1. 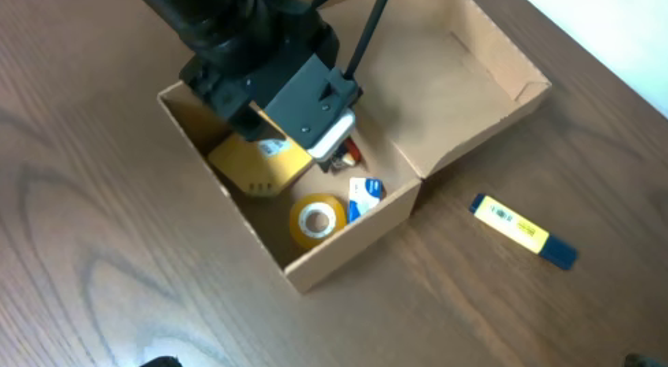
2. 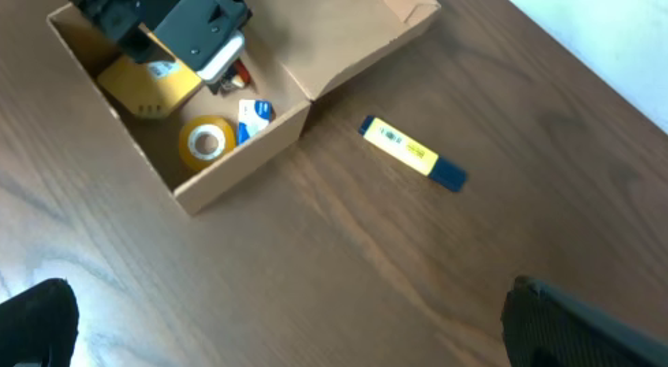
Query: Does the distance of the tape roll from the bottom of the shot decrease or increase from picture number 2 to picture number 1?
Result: Decrease
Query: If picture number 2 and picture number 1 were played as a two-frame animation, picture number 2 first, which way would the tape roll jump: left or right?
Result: Right
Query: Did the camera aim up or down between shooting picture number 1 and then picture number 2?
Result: Down
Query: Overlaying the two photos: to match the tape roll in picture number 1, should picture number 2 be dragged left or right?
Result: Right
